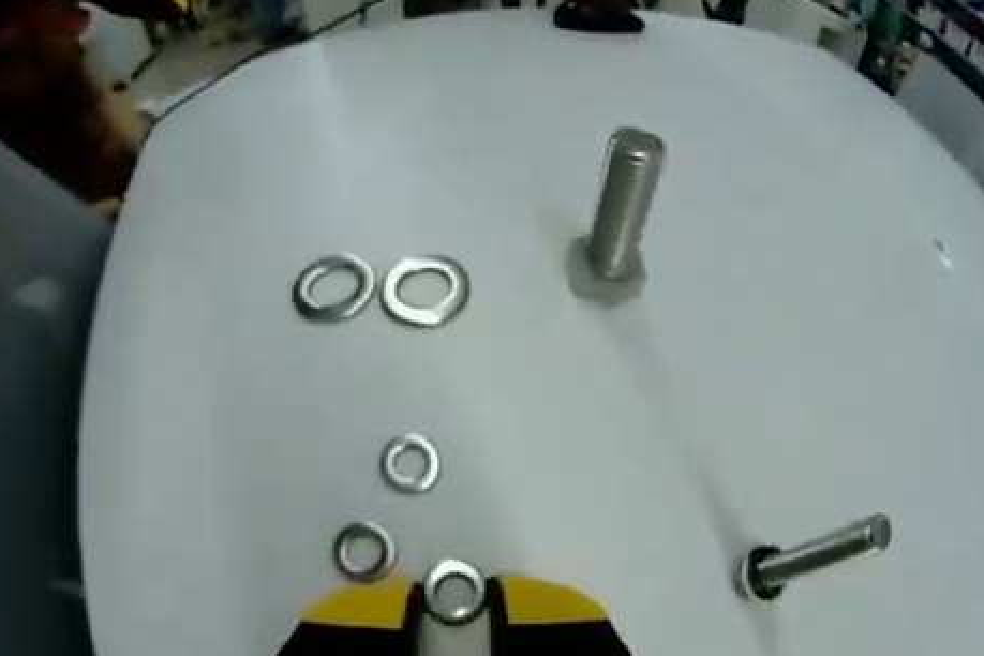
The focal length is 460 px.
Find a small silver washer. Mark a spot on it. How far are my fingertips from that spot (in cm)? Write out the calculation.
Where the fingertips would meet: pixel (451, 586), depth ≈ 12.5 cm
Small silver washer: pixel (434, 316), depth ≈ 17.1 cm
Ahead = object depth - fingertip depth = 17.1 - 12.5 = 4.6 cm
Right of the fingertips ≈ -0.5 cm
Down from the fingertips ≈ -8.6 cm
Distance = √(ahead² + right² + down²) = √(4.6² + (-0.5)² + (-8.6)²) = 9.8 cm
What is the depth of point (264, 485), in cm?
14.3
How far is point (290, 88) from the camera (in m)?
0.311
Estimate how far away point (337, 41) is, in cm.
37.1
